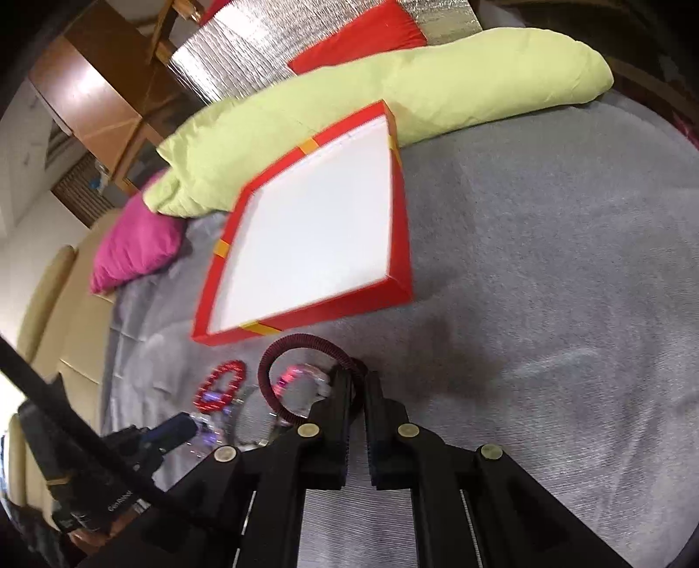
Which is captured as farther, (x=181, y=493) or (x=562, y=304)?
(x=562, y=304)

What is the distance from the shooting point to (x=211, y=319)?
30.5cm

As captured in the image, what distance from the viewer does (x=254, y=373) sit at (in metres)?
0.217

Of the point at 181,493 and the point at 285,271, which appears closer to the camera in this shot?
the point at 181,493

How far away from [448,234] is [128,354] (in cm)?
73.5

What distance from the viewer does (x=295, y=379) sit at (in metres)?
0.189

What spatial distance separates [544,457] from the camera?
0.088 meters

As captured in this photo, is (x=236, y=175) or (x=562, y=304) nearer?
(x=562, y=304)

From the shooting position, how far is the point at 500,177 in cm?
18.6

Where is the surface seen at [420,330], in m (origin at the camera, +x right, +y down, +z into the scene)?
(0.040, 0.014, 0.158)

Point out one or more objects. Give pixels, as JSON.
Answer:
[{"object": "dark maroon corded bracelet", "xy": [271, 354]}]

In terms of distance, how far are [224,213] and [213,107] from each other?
26.4 centimetres

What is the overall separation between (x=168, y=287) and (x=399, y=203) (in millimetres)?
590

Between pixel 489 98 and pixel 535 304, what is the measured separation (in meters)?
0.250

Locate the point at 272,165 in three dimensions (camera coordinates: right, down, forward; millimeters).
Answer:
(-122, -212, 348)

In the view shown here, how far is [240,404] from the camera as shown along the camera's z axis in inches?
8.15

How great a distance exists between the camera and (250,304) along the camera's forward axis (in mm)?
267

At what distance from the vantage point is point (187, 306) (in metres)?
0.383
